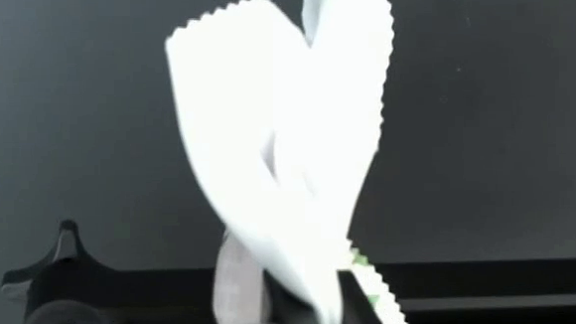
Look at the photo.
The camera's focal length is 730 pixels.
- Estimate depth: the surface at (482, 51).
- 0.464 m
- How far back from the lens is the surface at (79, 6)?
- 0.400 m
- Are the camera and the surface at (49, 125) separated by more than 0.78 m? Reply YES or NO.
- NO
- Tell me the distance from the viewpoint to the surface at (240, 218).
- 0.159 m
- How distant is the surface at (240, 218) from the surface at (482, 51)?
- 0.337 m
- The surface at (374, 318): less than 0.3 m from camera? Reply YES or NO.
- YES
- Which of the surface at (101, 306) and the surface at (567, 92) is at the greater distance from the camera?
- The surface at (567, 92)
